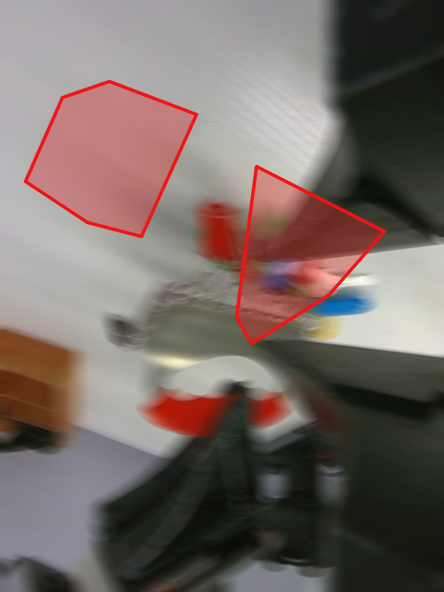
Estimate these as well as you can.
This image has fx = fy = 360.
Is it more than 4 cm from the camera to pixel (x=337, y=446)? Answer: yes
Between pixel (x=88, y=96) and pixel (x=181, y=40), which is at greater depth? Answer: pixel (x=88, y=96)
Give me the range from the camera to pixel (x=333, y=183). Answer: approximately 7.4 cm
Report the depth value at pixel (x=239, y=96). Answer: approximately 21.0 cm
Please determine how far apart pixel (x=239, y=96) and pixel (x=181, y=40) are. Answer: approximately 4.2 cm
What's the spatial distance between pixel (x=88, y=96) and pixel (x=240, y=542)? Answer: approximately 29.0 cm
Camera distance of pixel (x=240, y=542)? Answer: approximately 21.4 cm
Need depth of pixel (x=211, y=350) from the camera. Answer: approximately 22.8 cm
